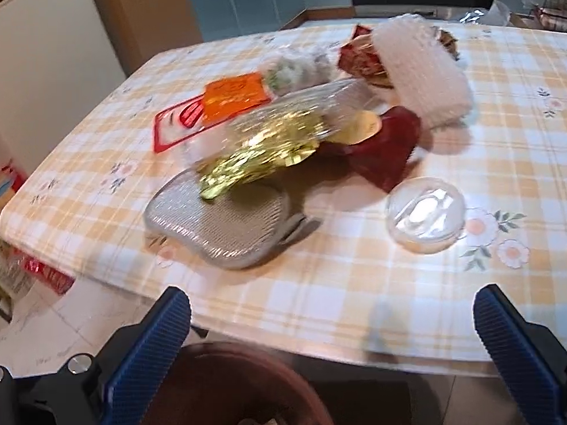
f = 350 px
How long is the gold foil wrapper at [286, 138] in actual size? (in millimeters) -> 112 mm.
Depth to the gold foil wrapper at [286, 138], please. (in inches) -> 10.9 in.
